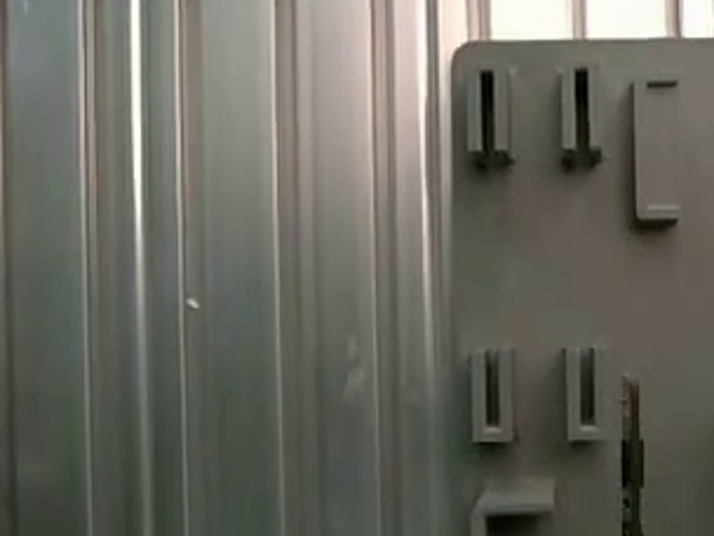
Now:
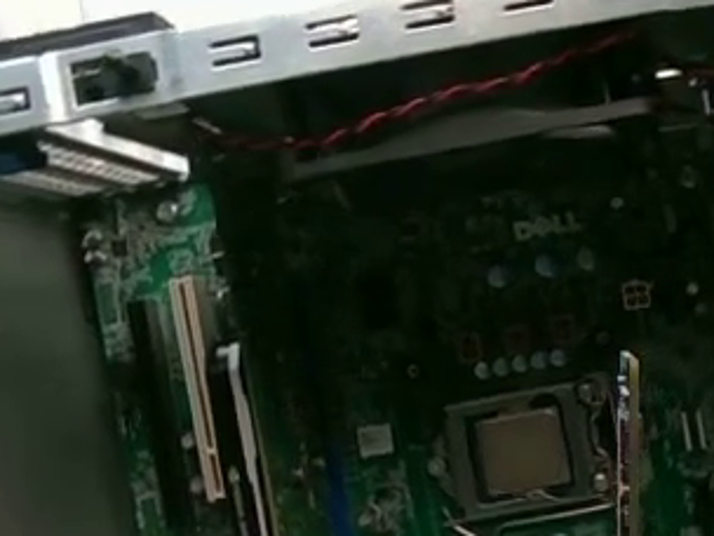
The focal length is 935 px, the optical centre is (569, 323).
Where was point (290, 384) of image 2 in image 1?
out of view
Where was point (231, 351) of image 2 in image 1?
out of view
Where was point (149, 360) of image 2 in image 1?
out of view
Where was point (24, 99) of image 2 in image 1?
out of view
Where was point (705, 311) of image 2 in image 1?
out of view
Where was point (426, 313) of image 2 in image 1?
out of view
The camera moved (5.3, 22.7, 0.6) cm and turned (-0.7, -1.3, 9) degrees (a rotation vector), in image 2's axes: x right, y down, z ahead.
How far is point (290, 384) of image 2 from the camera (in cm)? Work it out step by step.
Match in image 1: out of view, so can't triangulate
Estimated depth ≈ 32.6 cm
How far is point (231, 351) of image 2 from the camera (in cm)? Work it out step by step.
Match in image 1: out of view, so can't triangulate
Estimated depth ≈ 29.7 cm
